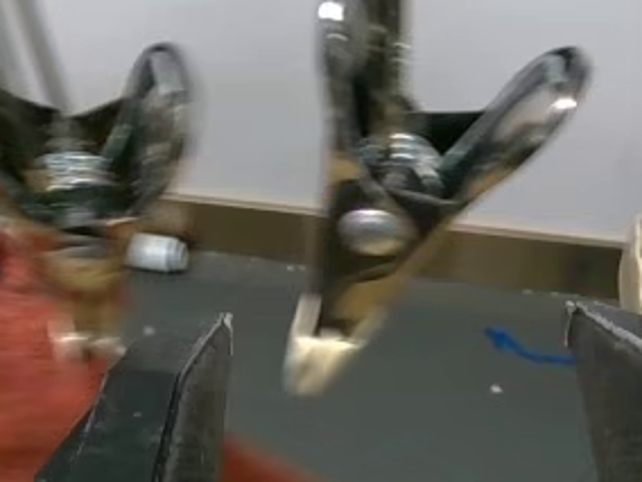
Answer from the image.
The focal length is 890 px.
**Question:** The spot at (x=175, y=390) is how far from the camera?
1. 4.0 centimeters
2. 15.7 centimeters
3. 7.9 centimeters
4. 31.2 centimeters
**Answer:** 3.

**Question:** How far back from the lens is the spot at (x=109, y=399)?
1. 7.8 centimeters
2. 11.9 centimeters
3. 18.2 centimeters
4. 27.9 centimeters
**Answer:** 1.

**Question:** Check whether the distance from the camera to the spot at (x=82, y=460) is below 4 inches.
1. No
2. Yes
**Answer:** 2.

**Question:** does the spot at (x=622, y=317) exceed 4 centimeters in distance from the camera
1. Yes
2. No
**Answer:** 1.

